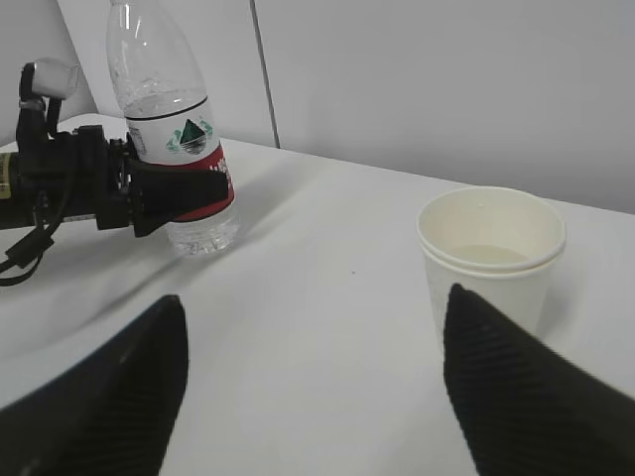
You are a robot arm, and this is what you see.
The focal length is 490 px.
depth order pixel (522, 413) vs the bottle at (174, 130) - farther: the bottle at (174, 130)
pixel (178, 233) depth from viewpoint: 17 inches
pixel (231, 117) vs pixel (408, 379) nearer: pixel (408, 379)
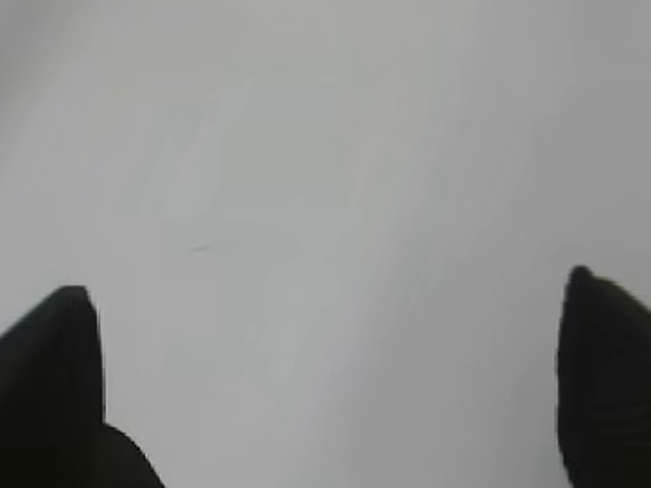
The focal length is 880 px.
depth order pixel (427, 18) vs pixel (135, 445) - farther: pixel (427, 18)
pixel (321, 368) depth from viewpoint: 18 inches
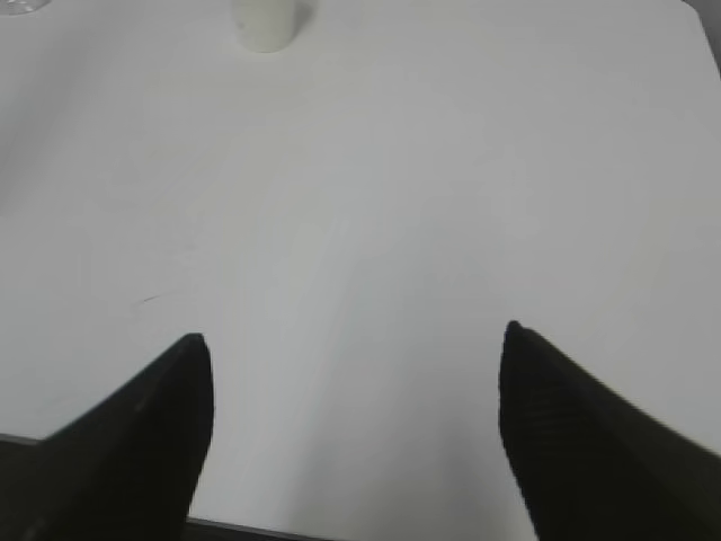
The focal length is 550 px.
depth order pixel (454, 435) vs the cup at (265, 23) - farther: the cup at (265, 23)
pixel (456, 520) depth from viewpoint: 12 inches
